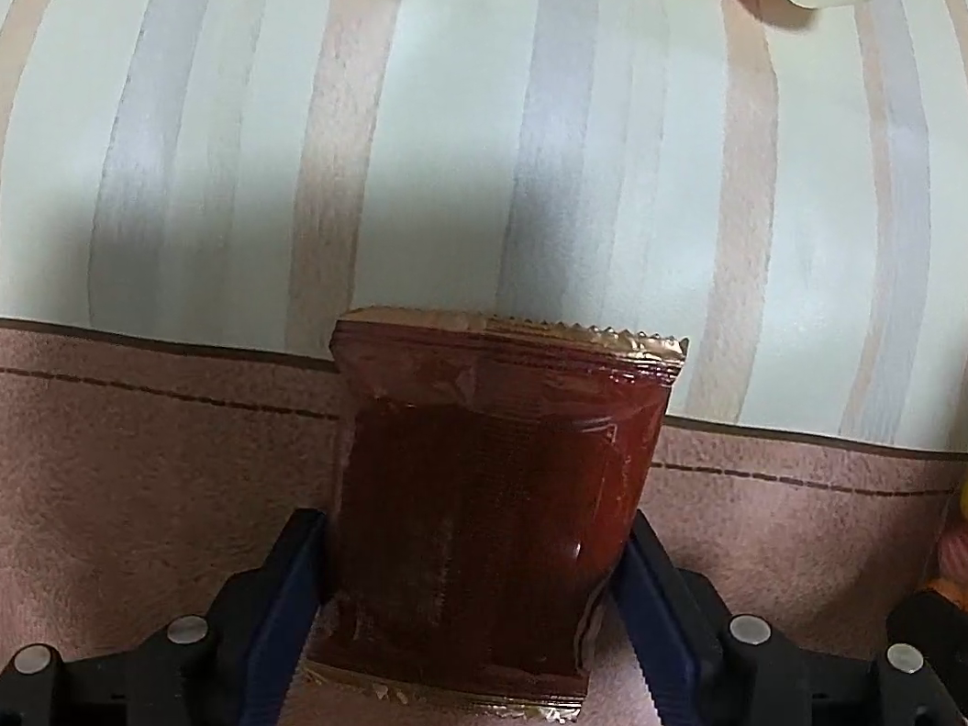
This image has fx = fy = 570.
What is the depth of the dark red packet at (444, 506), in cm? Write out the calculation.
True span ≈ 5.0 cm
Edge pixels: (335, 493), (628, 530)
Span in the image = √((628 - 335)² + (530 - 493)²) = 295 px
Depth = focal length × true span / span in the image = 570 × 5.0 / 295 = 9.7 cm
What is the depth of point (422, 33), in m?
0.102
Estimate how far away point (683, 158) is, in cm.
10.5
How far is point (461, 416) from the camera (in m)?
0.087
